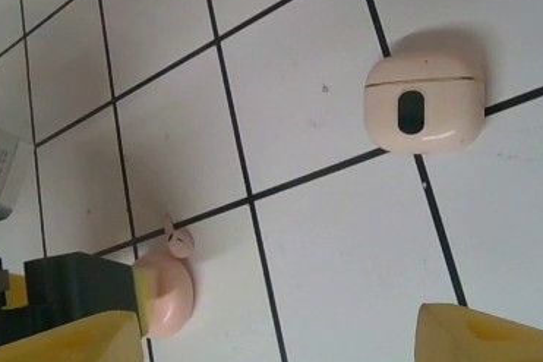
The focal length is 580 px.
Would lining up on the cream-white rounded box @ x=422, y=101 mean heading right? yes
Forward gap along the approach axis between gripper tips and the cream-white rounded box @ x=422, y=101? 157 mm
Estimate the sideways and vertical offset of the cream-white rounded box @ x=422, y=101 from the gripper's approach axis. 65 mm right, 29 mm down
